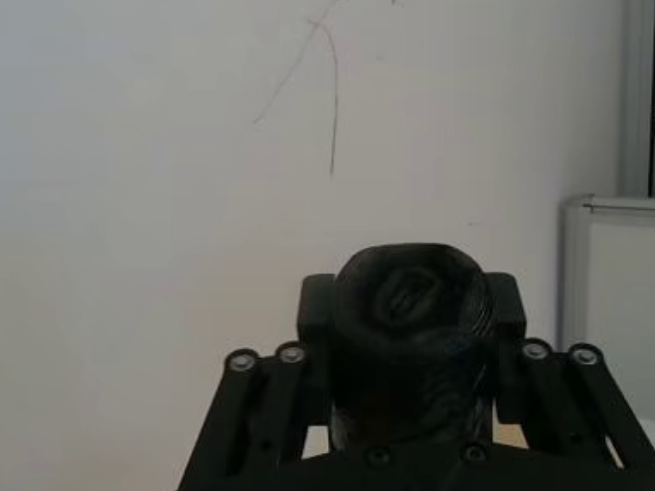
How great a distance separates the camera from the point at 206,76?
389 millimetres

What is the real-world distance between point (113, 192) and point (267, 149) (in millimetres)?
112

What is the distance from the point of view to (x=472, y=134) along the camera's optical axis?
65.2 centimetres

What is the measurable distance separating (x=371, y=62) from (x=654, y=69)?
2.695ft

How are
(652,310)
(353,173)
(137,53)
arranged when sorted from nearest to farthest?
1. (137,53)
2. (353,173)
3. (652,310)

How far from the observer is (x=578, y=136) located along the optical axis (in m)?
0.911

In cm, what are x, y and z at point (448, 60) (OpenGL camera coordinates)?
(10.8, 16.4, -58.6)

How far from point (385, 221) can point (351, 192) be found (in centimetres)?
5.5

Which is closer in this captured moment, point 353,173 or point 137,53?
point 137,53

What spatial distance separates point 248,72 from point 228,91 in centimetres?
1.9

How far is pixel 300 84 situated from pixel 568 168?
57.3cm

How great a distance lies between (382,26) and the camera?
1.643 feet

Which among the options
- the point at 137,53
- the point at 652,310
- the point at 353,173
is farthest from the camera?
the point at 652,310

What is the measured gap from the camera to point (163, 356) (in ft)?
1.366

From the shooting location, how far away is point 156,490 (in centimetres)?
42.2

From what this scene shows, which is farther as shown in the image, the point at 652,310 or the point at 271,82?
the point at 652,310

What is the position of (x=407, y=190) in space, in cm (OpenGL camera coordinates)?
(7.0, 4.7, -57.8)

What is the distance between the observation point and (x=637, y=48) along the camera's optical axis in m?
1.045

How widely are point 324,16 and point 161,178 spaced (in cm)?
16.0

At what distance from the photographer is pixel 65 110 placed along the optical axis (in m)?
0.333

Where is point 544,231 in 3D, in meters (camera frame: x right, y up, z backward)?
(0.282, 0.018, -0.851)

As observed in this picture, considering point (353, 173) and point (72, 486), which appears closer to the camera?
point (72, 486)

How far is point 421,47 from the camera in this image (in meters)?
0.548
